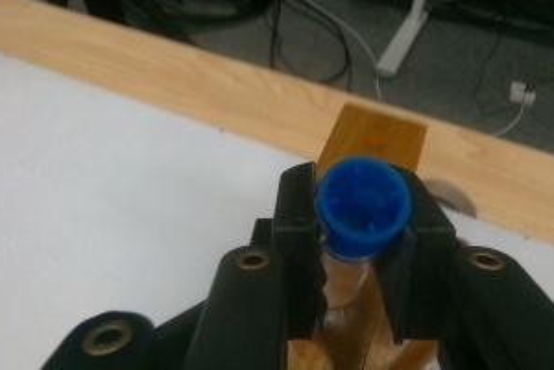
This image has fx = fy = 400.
- Starting from the middle of the photo, should the arm slide left or right to touch the wooden rack seen at (375, 141)?
(1) right (2) left
- (1) right
- Treating the image as a 2D array with row 0 at the bottom, is the blue cap seen at (364, 204) in a higher-numbered row than the test tube?
(1) no (2) yes
- (2) yes
- With the gripper at the image centre, which of its sides is more likely to bump the blue cap seen at (364, 204), left or right?
(1) left (2) right
- (2) right
